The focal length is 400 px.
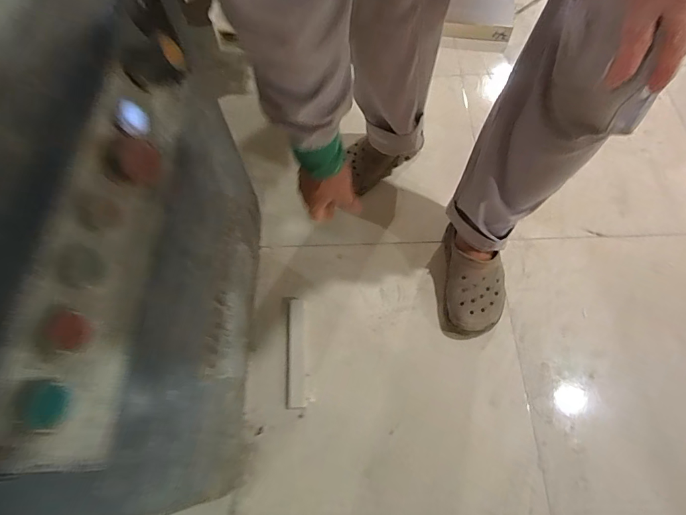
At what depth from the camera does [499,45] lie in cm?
106.6

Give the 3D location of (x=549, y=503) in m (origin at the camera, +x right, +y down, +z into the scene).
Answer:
(0.330, 0.393, 0.632)

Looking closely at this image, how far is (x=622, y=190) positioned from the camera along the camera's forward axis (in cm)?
87.2

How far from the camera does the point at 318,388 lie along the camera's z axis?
0.713 meters

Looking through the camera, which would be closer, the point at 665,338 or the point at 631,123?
the point at 631,123

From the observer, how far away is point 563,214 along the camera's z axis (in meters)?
0.858

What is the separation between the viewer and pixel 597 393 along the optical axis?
0.701 metres

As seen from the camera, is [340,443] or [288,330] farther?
[288,330]

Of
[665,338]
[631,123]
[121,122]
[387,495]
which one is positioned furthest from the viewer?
[665,338]

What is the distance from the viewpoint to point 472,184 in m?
0.653

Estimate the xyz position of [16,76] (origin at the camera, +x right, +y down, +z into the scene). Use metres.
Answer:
(-0.191, -0.105, 0.231)

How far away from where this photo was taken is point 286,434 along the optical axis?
0.683m

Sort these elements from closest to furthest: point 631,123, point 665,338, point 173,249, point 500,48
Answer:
point 173,249 < point 631,123 < point 665,338 < point 500,48

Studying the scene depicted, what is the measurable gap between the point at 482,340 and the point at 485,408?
0.120 meters

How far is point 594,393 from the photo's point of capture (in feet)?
2.293

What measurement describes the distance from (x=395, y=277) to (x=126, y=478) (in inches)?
23.08

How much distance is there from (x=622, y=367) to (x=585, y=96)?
528mm

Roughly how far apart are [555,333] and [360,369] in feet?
1.237

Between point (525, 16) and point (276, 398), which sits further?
point (525, 16)

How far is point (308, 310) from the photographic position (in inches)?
30.24

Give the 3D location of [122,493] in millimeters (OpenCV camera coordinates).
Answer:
(-156, 167, 280)

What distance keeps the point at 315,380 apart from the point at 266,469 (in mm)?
162

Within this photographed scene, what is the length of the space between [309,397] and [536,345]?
0.428 m
